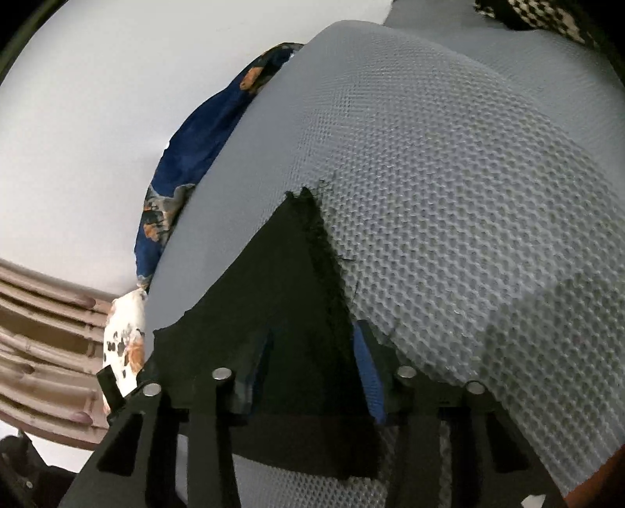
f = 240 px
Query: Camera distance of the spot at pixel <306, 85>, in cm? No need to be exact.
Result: Its depth is about 24 centimetres.
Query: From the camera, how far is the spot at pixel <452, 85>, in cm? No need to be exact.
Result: The spot at pixel <452, 85> sits about 10 centimetres away.
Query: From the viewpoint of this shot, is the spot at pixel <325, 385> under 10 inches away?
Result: yes
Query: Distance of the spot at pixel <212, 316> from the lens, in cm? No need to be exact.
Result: About 25 centimetres from the camera.
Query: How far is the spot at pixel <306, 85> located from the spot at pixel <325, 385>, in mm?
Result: They're about 315 millimetres apart.
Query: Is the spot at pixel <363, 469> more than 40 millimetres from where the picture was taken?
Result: yes
